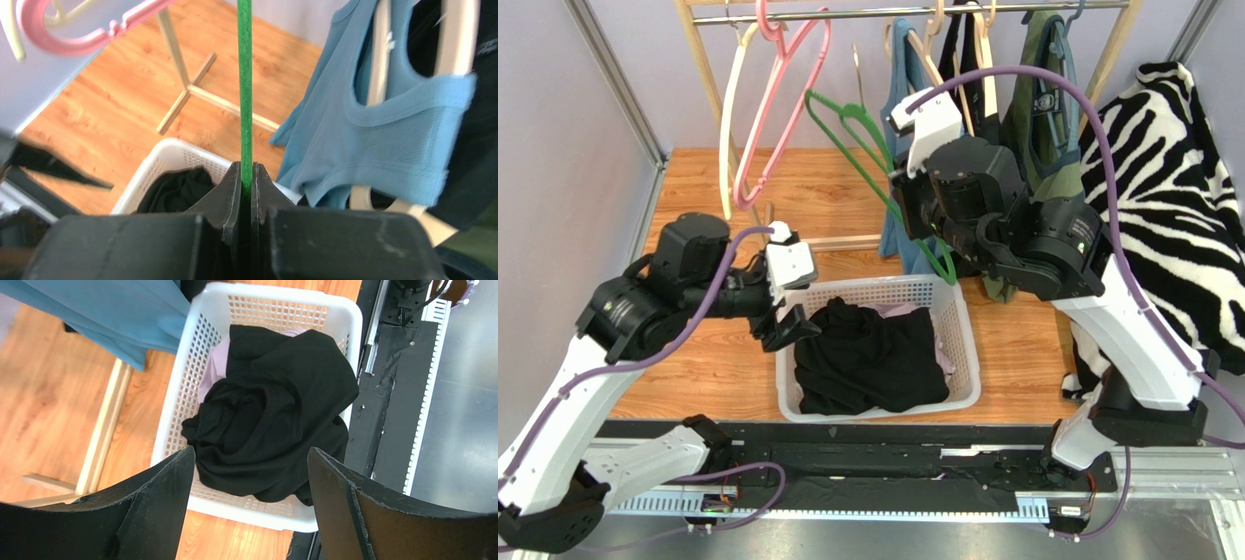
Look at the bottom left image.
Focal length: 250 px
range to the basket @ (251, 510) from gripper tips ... 22.2 centimetres
